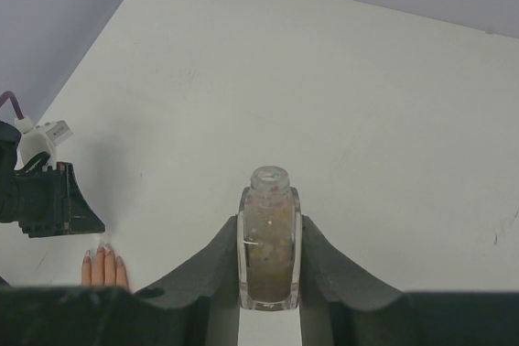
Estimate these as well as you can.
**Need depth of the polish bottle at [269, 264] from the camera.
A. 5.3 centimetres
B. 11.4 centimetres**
B.

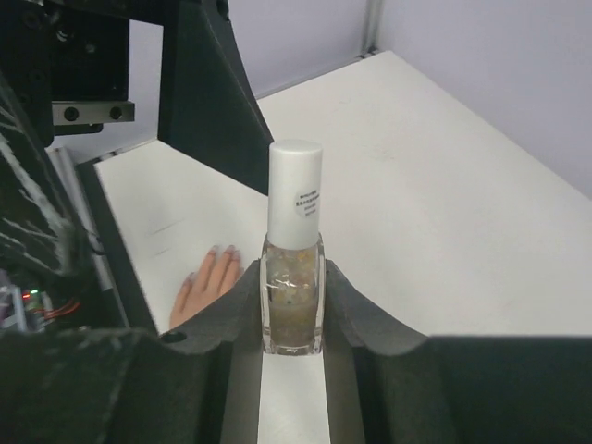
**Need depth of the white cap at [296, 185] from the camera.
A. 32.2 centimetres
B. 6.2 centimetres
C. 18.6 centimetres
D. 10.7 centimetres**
D.

